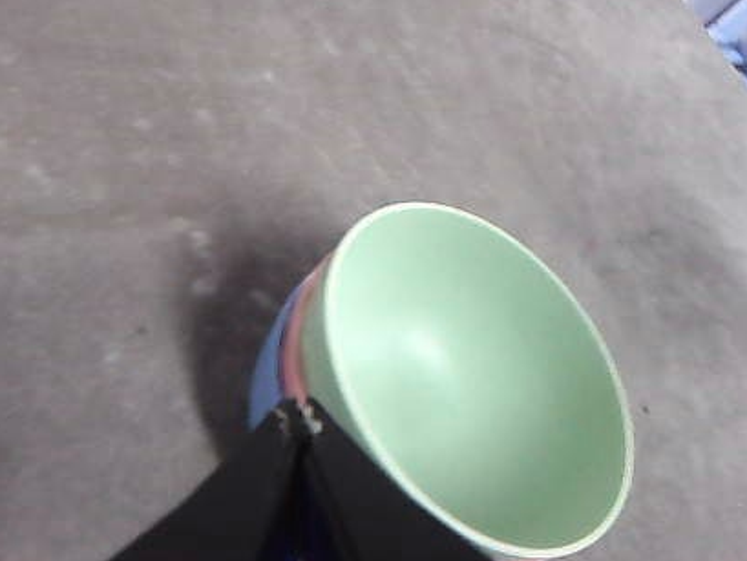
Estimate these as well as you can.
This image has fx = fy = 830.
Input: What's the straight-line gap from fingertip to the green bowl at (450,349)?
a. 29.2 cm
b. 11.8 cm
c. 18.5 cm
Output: a
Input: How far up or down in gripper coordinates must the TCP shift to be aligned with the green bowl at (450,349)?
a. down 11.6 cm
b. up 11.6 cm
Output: a
